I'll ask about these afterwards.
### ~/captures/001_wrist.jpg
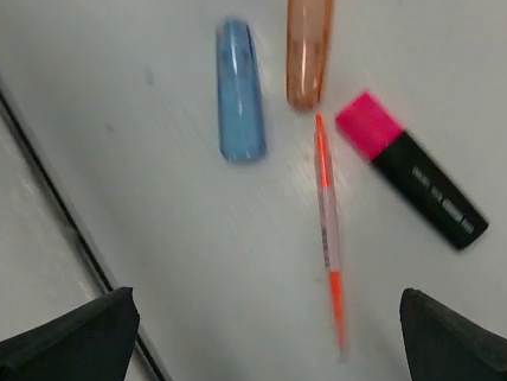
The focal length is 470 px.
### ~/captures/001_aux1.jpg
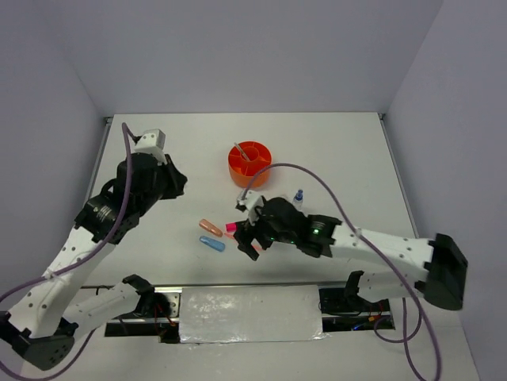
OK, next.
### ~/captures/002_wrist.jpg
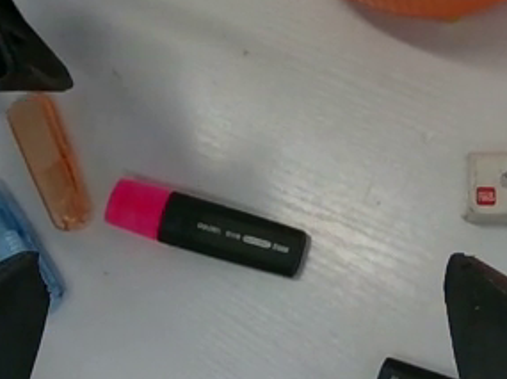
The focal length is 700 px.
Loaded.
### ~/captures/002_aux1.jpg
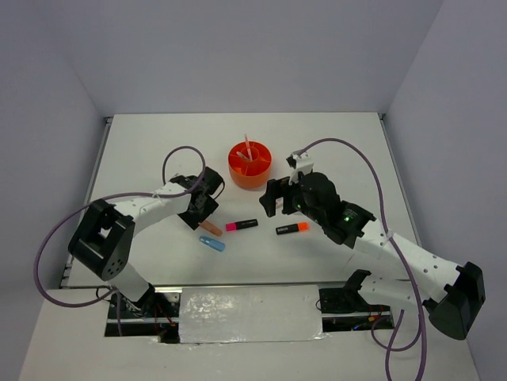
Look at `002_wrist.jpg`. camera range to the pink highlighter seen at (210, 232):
347 mm
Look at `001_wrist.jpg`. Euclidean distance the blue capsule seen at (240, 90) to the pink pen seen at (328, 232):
97 mm
